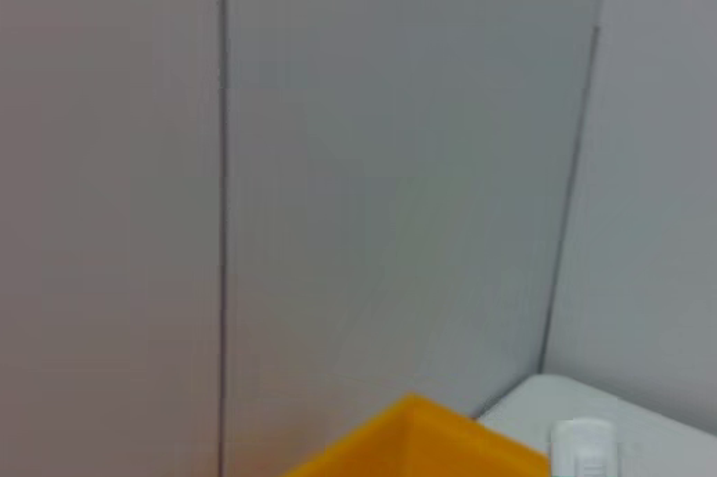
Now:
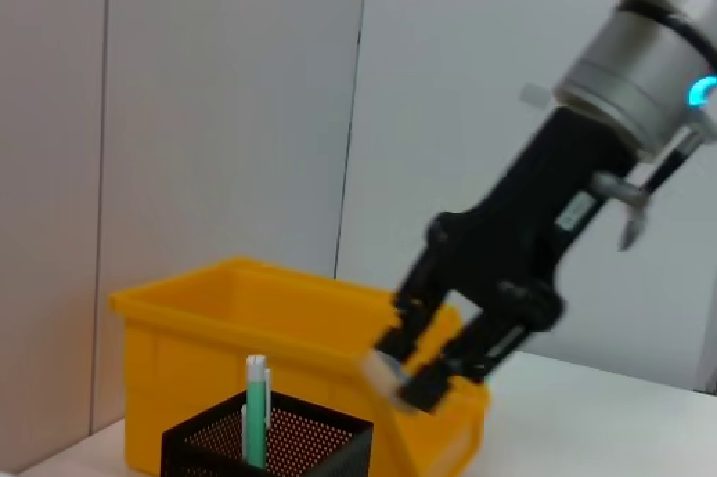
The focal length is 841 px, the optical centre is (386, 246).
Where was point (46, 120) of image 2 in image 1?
[130, 271]
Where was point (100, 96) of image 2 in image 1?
[218, 210]
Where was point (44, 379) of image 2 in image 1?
out of view
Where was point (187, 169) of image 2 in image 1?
[352, 265]
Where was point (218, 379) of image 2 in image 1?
out of view
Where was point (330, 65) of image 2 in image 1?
[559, 66]
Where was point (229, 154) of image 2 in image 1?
[412, 226]
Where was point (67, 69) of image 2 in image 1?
[162, 190]
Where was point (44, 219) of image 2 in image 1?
[134, 402]
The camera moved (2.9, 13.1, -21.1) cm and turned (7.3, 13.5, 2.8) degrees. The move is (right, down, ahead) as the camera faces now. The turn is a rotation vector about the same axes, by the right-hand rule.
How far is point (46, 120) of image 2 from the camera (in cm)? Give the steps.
In image 1: (130, 271)
Lens distortion: small
With the camera's turn undone = (130, 271) rotated by (-7.3, -13.5, -2.8) degrees = (-109, 408)
Disparity in y = 408 - 120 = 288 px
Pixels from centre = 408 - 246 = 162 px
Depth = (focal length * move down - pixels from centre * move ahead) / disparity = (841 * 13.1 - 162 * (-21.1)) / 288 = (11017.1 - (-3418.2)) / 288 = 14435.3 / 288 = 50.1 cm
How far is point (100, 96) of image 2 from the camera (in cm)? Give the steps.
In image 1: (218, 210)
Lens distortion: small
With the camera's turn undone = (218, 210) rotated by (-7.3, -13.5, -2.8) degrees = (-3, 333)
Disparity in y = 333 - 96 = 237 px
Pixels from centre = 333 - 246 = 87 px
Depth = (focal length * move down - pixels from centre * move ahead) / disparity = (841 * 13.1 - 87 * (-21.1)) / 237 = (11017.1 - (-1835.7)) / 237 = 12852.8 / 237 = 54.2 cm
